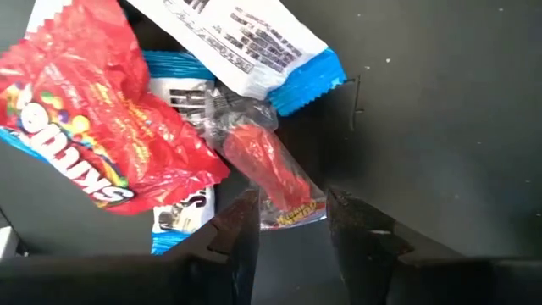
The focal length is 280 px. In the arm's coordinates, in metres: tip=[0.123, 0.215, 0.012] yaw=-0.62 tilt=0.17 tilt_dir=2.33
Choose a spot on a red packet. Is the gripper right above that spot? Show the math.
Red packet: pixel (81, 111)
Going straight down, the gripper lands at: (297, 197)
Offset right in the picture ≈ -0.074 m
Offset up in the picture ≈ 0.035 m
Picture right, in the arm's axes = (cos(yaw), sin(yaw)) = (cos(-0.62), sin(-0.62)) = (0.814, -0.581)
Picture up, in the arm's axes = (-sin(yaw), cos(yaw)) = (0.581, 0.814)
Move = offset right × picture right + offset up × picture up = -0.074 × (0.814, -0.581) + 0.035 × (0.581, 0.814) = (-0.040, 0.071) m
Target = tip + move = (0.123, 0.215) + (-0.040, 0.071) = (0.083, 0.286) m
Distance to move = √((-0.040)² + 0.071²) = 0.081 m
Lined up (within 0.02 m)? 0.081 ≥ 0.02, so no
